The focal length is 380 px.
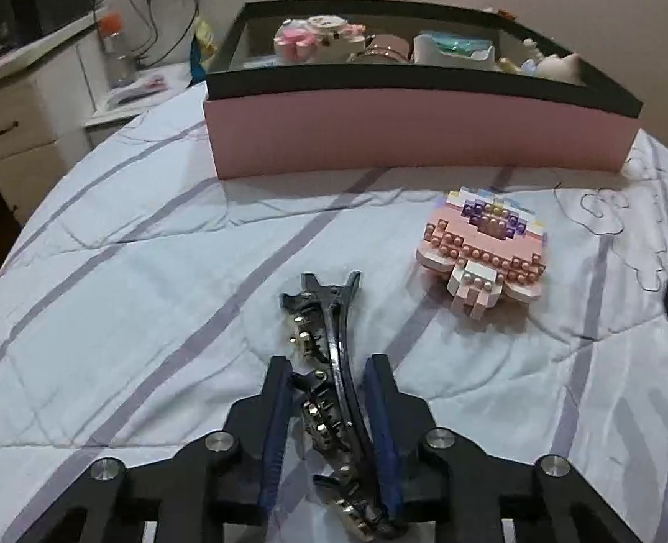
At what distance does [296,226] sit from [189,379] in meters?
0.082

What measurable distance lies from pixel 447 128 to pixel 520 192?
0.176 feet

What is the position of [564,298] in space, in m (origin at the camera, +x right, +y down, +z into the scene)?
(0.100, 0.012, 0.144)

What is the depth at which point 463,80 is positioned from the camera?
0.170 meters

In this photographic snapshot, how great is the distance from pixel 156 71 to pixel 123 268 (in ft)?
4.032

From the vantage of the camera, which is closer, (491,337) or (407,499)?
(407,499)

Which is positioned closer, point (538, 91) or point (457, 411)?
point (457, 411)

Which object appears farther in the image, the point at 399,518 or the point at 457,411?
the point at 457,411

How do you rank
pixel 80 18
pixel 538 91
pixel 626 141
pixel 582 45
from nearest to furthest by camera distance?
pixel 538 91, pixel 626 141, pixel 80 18, pixel 582 45

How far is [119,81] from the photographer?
3.300ft

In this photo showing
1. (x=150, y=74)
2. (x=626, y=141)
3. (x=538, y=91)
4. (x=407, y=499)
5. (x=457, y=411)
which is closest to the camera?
(x=407, y=499)

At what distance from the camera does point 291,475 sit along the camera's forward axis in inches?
3.92

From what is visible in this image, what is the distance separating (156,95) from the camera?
3.040ft

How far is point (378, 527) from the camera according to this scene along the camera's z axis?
84 mm

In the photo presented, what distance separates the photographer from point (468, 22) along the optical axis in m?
0.335

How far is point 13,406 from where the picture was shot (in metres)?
0.102

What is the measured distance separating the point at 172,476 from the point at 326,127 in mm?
166

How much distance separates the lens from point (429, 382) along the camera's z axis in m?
0.120

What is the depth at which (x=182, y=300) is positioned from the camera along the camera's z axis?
0.460 ft

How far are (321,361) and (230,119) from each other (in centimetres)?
12.4

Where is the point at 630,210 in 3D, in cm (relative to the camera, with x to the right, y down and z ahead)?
(18.8, -3.8, 18.6)

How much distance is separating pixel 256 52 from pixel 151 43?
3.491ft

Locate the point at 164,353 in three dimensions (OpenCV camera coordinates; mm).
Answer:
(-60, 29, 124)
